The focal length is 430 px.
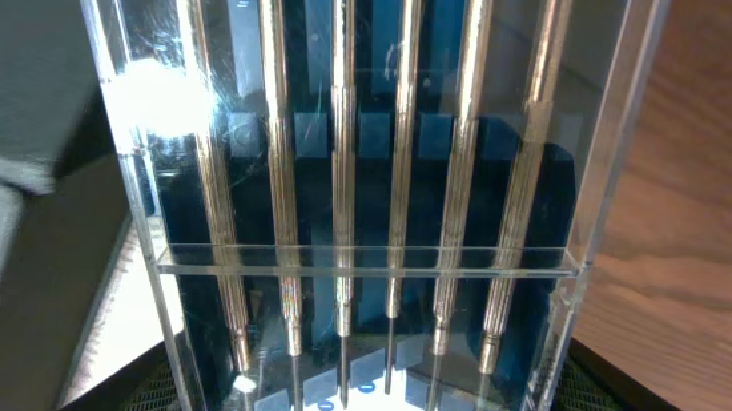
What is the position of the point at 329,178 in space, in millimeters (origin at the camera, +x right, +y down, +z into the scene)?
(-5, -4, 63)

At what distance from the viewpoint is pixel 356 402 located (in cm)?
7.9

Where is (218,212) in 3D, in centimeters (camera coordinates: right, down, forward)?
(-2.2, 0.1, 6.4)

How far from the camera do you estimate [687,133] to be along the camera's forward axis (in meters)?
0.190

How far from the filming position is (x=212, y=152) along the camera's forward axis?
0.199ft

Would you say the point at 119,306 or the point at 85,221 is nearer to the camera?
the point at 85,221

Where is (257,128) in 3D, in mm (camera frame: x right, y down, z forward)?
(-15, -11, 60)

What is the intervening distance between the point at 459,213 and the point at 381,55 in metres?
0.026

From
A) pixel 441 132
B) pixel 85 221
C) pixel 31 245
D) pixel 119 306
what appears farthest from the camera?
pixel 119 306

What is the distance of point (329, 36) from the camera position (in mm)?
56

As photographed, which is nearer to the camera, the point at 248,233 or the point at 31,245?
the point at 248,233

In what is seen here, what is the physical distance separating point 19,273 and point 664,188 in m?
0.242

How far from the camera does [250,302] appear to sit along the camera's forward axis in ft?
0.229

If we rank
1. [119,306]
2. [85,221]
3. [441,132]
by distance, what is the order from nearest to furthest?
1. [441,132]
2. [85,221]
3. [119,306]

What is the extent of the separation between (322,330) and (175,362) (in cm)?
2.6

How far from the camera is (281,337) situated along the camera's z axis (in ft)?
0.238

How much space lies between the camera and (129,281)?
18.6 centimetres

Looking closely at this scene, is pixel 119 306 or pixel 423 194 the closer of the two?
pixel 423 194

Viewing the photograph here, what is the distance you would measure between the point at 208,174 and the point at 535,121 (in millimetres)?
47

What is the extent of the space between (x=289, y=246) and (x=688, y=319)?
0.250 m

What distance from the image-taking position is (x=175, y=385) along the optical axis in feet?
0.237

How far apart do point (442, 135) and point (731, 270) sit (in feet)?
0.786

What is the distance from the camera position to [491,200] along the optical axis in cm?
6.5
